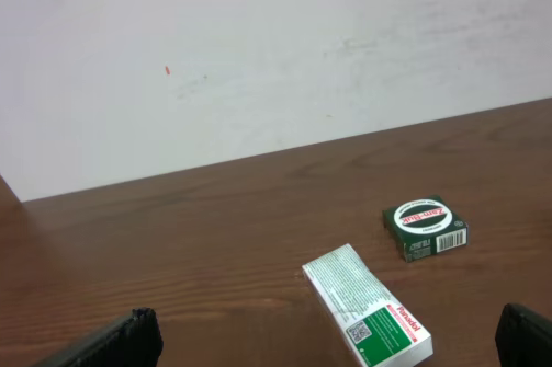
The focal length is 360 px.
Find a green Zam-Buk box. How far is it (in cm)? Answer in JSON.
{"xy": [428, 229], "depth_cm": 33.5}
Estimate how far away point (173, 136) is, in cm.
59.9
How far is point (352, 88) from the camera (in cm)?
56.8
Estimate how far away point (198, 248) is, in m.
0.42
